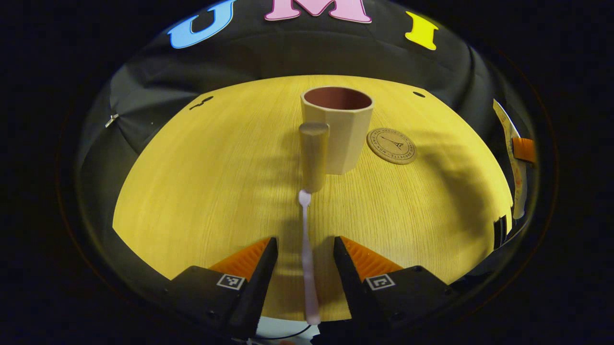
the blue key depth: Not found.
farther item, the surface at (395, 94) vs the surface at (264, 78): The surface at (264, 78).
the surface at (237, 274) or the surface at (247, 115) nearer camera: The surface at (237, 274).
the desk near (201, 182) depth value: 0.20 m.
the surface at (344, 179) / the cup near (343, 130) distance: 0.08 m.
